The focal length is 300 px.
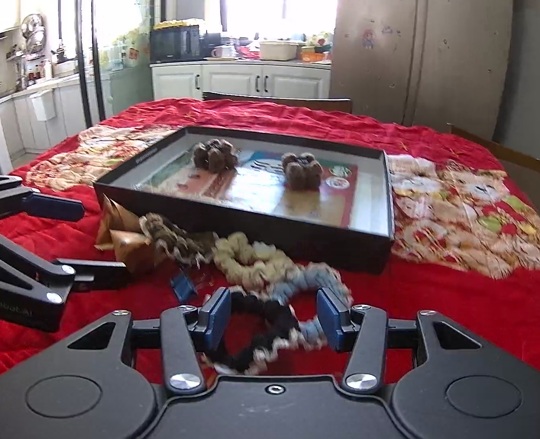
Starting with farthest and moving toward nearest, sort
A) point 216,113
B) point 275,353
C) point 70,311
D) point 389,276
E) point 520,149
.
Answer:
1. point 520,149
2. point 216,113
3. point 389,276
4. point 70,311
5. point 275,353

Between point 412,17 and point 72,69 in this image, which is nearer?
point 412,17

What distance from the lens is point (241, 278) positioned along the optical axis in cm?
23.0

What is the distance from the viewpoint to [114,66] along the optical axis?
72.18 inches

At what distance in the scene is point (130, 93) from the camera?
2055mm

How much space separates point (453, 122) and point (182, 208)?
1489mm

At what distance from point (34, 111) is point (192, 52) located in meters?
2.039

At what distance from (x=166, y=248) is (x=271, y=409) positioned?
0.191 meters

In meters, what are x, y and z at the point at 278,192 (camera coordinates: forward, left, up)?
(0.357, -0.010, 0.032)

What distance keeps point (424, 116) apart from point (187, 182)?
136.0 centimetres

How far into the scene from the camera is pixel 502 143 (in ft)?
3.954

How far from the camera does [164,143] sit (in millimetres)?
426

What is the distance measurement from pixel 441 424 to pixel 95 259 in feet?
0.985

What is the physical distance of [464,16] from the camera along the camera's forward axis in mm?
961

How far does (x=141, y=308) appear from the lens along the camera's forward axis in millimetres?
212

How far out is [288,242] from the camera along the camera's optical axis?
0.859ft

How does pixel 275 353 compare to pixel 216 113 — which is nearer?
pixel 275 353

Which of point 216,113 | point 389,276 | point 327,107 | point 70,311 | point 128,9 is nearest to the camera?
point 70,311

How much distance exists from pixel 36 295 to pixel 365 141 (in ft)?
1.827

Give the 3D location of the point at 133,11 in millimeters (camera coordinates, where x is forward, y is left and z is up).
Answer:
(1758, 1074, 1623)

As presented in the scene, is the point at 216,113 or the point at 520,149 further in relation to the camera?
the point at 520,149

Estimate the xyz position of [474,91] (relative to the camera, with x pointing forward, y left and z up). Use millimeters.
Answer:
(1143, -1010, 636)

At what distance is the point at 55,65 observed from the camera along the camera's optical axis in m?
2.620
